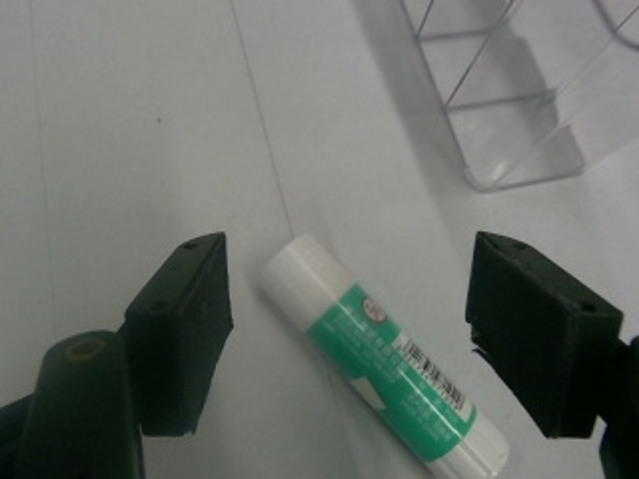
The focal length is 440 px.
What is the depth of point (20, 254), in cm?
16.2
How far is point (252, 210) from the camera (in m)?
0.176
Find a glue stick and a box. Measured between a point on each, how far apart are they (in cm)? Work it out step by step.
Glue stick: at (382, 358), depth ~ 13.7 cm
Box: at (530, 90), depth ~ 14.5 cm
Gap in the image plane ~ 10.1 cm
Depth gap = 14.5 - 13.7 = 0.8 cm
Total distance = sqrt(gap in the image plane**2 + depth gap**2) = sqrt(10.1**2 + 0.8**2) = 10.1 cm
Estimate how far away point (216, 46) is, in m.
0.199
